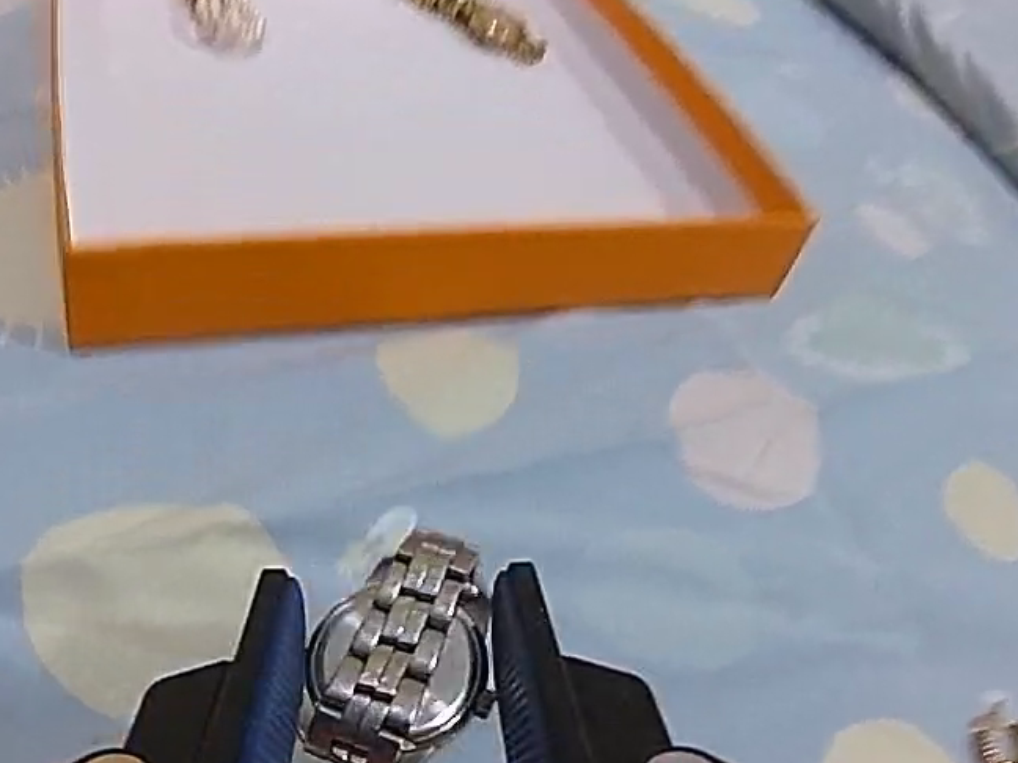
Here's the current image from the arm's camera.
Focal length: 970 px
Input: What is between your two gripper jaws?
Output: a silver watch
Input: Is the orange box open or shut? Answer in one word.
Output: Open
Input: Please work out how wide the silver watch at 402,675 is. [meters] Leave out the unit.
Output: 0.023
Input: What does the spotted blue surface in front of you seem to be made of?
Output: It seems to be made of fabric.
